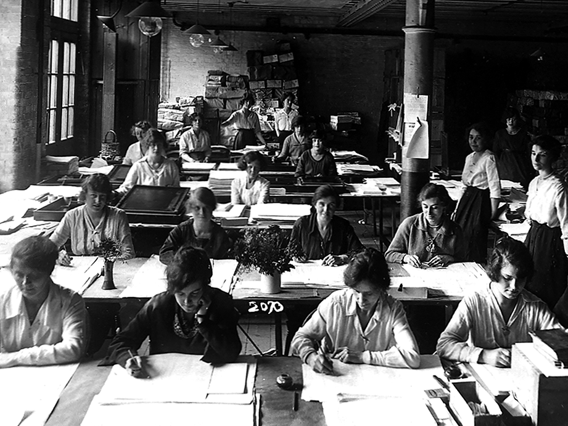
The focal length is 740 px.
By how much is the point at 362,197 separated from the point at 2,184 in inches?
163

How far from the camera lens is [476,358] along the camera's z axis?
3.04m

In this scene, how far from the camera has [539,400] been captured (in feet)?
8.02

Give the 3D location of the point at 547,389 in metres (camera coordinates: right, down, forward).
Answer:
(0.87, 0.58, 2.44)

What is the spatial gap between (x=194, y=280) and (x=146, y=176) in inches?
157

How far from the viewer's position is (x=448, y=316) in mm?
4606

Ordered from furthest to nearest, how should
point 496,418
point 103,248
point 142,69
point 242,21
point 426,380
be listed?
point 242,21
point 142,69
point 103,248
point 426,380
point 496,418

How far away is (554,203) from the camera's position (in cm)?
554

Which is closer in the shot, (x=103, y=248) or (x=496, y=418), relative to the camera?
(x=496, y=418)

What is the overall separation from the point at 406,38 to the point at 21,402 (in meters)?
5.59

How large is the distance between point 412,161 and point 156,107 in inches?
275

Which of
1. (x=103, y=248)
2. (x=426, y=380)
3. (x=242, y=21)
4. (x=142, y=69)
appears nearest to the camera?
(x=426, y=380)

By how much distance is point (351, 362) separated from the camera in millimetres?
3012

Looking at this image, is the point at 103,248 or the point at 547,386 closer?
the point at 547,386

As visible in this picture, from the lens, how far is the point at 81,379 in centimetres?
286

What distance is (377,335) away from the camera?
3.32 m

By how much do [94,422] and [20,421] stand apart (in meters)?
0.26

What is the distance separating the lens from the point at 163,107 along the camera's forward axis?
568 inches

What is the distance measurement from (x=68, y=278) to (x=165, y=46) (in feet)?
36.6

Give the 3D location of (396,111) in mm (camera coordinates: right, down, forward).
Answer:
(2134, -1923, 13955)

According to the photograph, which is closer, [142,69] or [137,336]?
[137,336]

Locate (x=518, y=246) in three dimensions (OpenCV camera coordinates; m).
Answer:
(1.07, 0.15, 3.35)

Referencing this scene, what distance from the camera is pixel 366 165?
9.82 m
